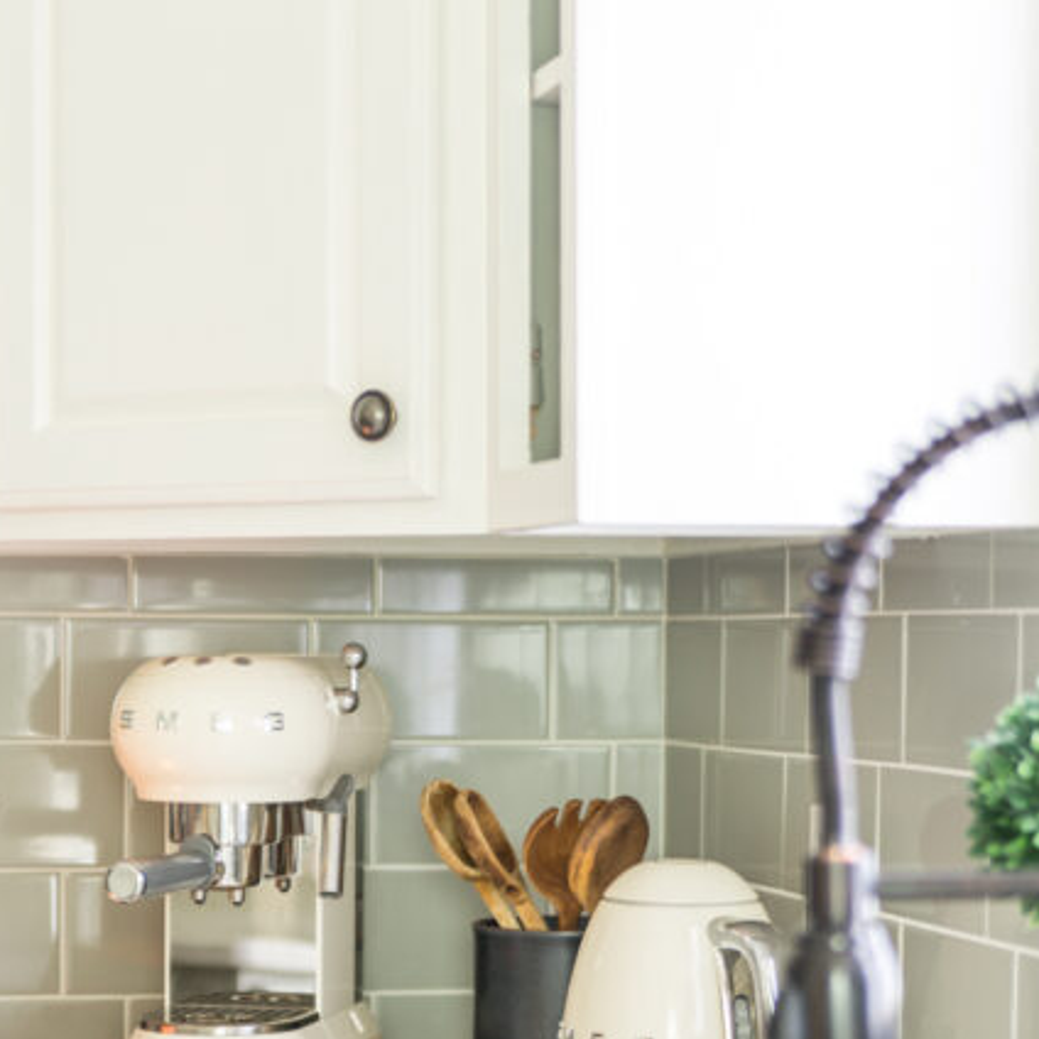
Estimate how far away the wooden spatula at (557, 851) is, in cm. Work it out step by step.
Edge pixels: (580, 800), (557, 928)
Actual size parallel to the image plane ~ 11.3 cm
Size in the image = sqrt((580 - 557)**2 + (928 - 800)**2) = 130 px
Focal length ~ 2370 px
Distance from the camera = focal length * actual size / size in the image = 2370 * 11.3 / 130 = 206.0 cm
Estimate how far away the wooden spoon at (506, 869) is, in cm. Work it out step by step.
Edge pixels: (462, 789), (533, 931)
Actual size parallel to the image plane ~ 14.0 cm
Size in the image = sqrt((533 - 462)**2 + (931 - 789)**2) = 159 px
Distance from the camera = focal length * actual size / size in the image = 2370 * 14.0 / 159 = 208.7 cm
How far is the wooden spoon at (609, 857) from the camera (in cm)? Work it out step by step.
Edge pixels: (641, 805), (569, 885)
Actual size parallel to the image plane ~ 9.1 cm
Size in the image = sqrt((641 - 569)**2 + (885 - 805)**2) = 108 px
Distance from the camera = focal length * actual size / size in the image = 2370 * 9.1 / 108 = 199.7 cm
